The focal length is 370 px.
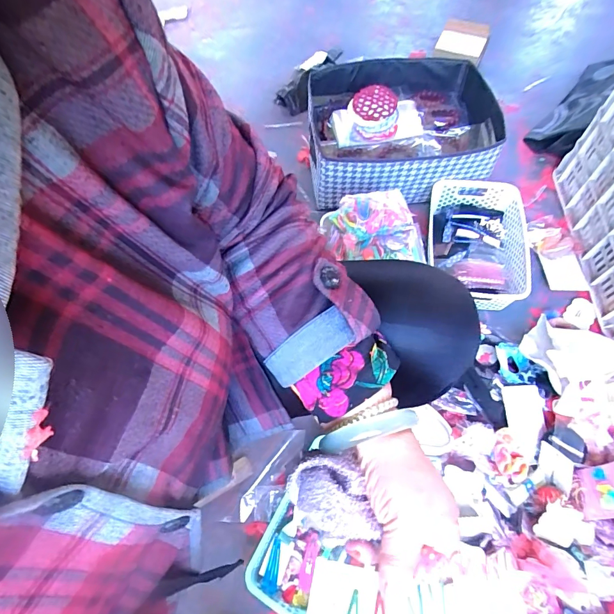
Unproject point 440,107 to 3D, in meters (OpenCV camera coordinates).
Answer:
(0.326, -0.489, 0.911)

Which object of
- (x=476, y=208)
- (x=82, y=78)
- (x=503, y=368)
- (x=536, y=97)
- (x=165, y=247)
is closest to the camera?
(x=82, y=78)

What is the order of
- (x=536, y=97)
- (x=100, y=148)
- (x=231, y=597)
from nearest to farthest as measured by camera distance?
(x=100, y=148), (x=231, y=597), (x=536, y=97)

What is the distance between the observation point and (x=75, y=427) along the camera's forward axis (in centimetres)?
15.5

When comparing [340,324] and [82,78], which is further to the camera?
[340,324]

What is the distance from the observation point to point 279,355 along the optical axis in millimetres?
281

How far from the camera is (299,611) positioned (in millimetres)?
590

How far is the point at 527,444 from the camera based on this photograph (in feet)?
2.19

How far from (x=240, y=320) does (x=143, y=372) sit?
0.12 m

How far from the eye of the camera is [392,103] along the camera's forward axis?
0.82 metres

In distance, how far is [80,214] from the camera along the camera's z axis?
6.24 inches

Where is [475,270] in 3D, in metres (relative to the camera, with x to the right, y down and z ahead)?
(0.359, -0.078, 0.794)

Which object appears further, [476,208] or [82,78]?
[476,208]

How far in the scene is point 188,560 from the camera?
12.14 inches

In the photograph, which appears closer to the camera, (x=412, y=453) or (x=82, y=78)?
(x=82, y=78)

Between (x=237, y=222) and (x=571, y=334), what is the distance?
2.426 feet

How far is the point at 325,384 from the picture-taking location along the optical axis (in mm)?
266

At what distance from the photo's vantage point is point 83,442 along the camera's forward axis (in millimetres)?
160

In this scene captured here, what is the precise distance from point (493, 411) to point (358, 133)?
0.67 meters

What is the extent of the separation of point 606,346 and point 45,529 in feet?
2.90

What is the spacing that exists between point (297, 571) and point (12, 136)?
702 mm

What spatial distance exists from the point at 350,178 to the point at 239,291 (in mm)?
620

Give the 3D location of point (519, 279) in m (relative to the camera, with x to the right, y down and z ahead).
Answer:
(0.437, -0.057, 0.766)
